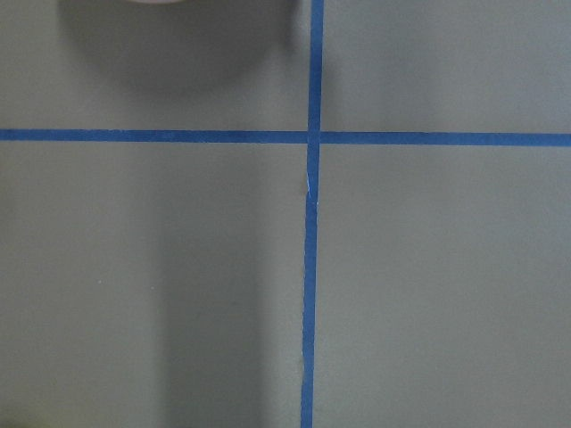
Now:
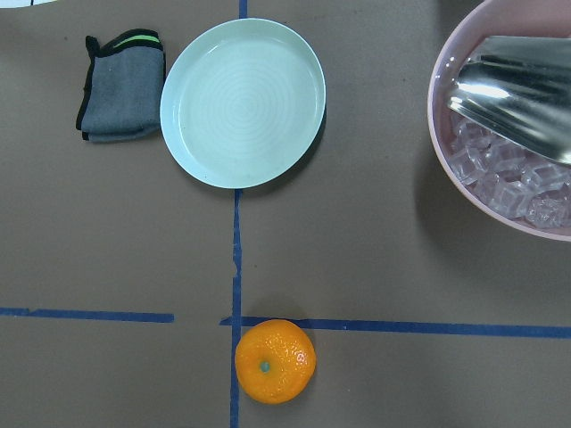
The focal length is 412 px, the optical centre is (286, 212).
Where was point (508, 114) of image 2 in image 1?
out of view
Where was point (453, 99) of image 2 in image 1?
out of view
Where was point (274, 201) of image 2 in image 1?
out of view
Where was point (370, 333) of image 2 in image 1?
[3, 142]
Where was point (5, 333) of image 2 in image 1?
out of view
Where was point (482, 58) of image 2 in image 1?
out of view
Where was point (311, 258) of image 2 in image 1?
out of view
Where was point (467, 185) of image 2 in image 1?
out of view
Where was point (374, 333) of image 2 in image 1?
[7, 143]
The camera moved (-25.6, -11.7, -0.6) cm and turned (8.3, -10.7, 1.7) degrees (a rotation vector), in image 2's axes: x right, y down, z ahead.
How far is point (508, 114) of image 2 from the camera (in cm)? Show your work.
Same point in image 1: out of view, so can't triangulate
Depth ≈ 32.6 cm
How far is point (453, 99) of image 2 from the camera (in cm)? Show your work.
Same point in image 1: out of view, so can't triangulate
Depth ≈ 34.4 cm
